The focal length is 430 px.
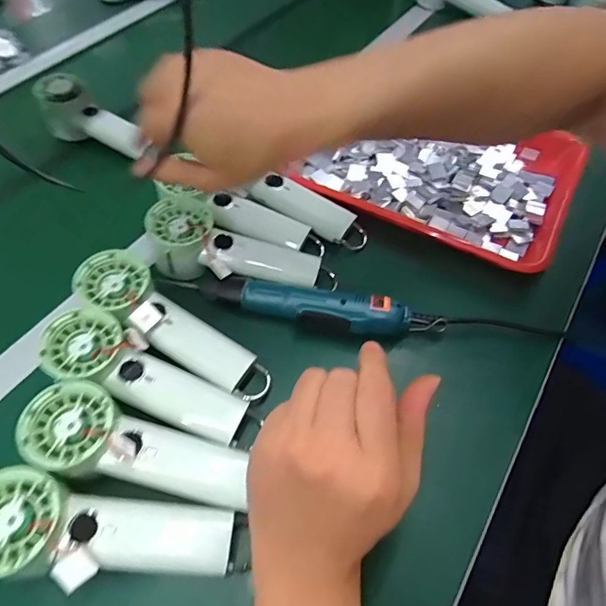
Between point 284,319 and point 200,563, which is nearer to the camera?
point 200,563

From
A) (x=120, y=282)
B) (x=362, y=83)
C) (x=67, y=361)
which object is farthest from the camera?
(x=120, y=282)

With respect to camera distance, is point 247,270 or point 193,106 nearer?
point 193,106

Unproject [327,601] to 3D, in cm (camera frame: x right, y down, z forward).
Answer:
(1.4, 16.3, 23.8)

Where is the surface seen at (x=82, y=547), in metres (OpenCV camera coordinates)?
(-0.146, 0.161, 0.287)

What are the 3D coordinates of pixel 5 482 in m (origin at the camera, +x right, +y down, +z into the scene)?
(-0.203, 0.123, 0.297)

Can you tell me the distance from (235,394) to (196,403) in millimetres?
33

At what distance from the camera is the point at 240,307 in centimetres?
43.1

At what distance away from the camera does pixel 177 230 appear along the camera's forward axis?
16.95 inches

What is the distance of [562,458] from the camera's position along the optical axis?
1.676ft

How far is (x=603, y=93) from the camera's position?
310mm

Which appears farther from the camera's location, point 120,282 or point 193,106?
point 120,282

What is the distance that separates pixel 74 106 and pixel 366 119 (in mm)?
453

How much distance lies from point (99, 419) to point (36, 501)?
6.4 centimetres

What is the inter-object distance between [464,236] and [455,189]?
0.236 feet

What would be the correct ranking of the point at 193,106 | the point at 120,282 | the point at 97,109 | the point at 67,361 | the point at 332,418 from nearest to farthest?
the point at 332,418 < the point at 193,106 < the point at 67,361 < the point at 120,282 < the point at 97,109

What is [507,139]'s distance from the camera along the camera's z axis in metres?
0.356

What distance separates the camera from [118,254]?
0.403 metres

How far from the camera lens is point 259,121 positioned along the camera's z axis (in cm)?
32.1

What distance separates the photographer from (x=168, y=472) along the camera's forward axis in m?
0.324

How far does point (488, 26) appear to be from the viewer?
1.028 feet

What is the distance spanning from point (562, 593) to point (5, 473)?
1.640ft

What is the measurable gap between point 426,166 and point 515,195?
0.355 feet
